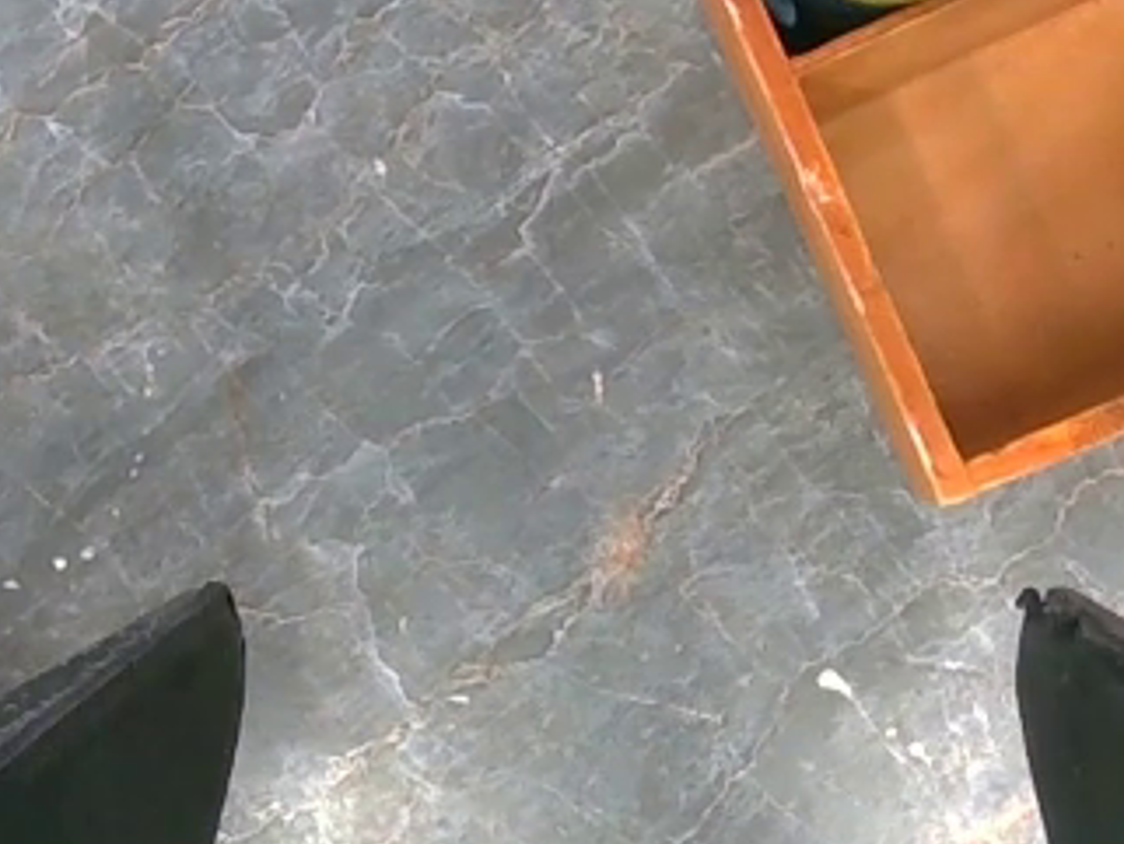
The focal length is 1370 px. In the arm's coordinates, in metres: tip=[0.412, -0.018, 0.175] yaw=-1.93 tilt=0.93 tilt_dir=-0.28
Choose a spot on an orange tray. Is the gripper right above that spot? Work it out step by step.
Orange tray: pixel (1062, 215)
Where the gripper would land: (707, 583)
Error right in the picture ≈ 0.078 m
Error up in the picture ≈ 0.080 m
Picture right, in the arm's axes = (cos(yaw), sin(yaw)) = (cos(-1.93), sin(-1.93)) = (-0.352, -0.936)
Picture up, in the arm's axes = (-sin(yaw), cos(yaw)) = (0.936, -0.352)
Move = error right · picture right + error up · picture up = 0.078 · (-0.352, -0.936) + 0.080 · (0.936, -0.352) = (0.047, -0.101) m
New position = tip + move = (0.412, -0.018) + (0.047, -0.101) = (0.459, -0.119) m
Length of the move = √(0.047² + (-0.101)²) = 0.111 m
Lined up (within 0.02 m)? 0.111 ≥ 0.02, so no
